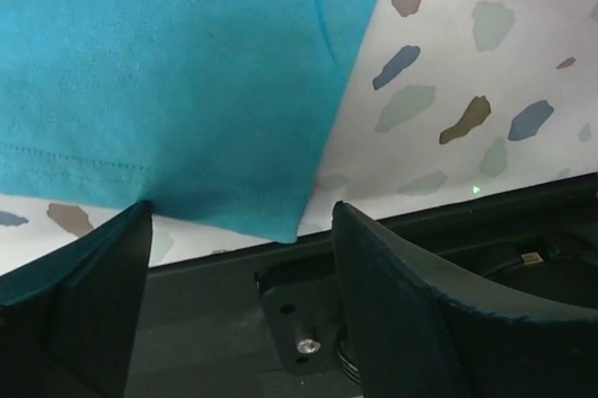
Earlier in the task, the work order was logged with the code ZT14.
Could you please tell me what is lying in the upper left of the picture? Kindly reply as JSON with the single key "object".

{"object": "teal fabric with a stitched hem"}

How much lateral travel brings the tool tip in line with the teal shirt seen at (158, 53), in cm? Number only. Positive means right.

-2.2

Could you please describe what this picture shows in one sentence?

A piece of teal fabric with a stitched hem lies on a white surface with a multicoloured speckled pattern, with one corner between the two dark fingers of a gripper.

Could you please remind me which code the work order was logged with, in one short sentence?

The work order was logged with the code ZT14.

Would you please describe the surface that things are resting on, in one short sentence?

It is a white surface with a terrazzo-like pattern of green, blue and brown patches.

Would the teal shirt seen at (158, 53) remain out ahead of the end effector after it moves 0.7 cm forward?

Yes.

